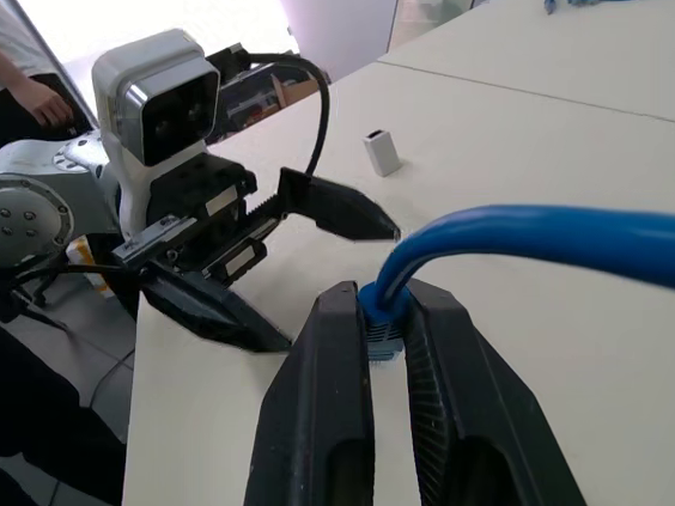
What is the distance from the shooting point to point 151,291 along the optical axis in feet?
0.658

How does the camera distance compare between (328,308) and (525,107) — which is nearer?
(328,308)

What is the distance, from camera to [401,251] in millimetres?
70

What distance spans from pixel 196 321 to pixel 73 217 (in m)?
0.146

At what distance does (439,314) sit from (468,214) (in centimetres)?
2.2

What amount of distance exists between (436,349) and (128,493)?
0.778 feet

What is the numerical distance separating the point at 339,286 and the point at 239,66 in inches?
6.86

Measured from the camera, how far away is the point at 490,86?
468 millimetres

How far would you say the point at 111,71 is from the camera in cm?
17.5

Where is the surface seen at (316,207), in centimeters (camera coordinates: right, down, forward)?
(-1.1, -2.4, 24.8)

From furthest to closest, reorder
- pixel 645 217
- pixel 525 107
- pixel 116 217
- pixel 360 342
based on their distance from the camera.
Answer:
pixel 525 107 → pixel 116 217 → pixel 360 342 → pixel 645 217

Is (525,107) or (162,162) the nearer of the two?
(162,162)

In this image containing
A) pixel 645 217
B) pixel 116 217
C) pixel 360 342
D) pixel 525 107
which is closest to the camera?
pixel 645 217

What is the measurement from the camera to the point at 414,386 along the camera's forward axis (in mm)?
74

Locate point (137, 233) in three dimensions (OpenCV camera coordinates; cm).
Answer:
(-9.5, -0.9, 22.2)

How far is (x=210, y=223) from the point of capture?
21.6cm

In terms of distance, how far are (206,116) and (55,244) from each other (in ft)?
0.464

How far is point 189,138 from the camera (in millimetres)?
207

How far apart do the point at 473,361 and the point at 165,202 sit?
0.177m

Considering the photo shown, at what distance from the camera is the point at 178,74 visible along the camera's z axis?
0.182 metres

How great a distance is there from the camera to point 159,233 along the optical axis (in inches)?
8.06

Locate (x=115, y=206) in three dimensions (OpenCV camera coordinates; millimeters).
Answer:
(-125, -26, 263)

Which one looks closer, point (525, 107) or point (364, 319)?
point (364, 319)
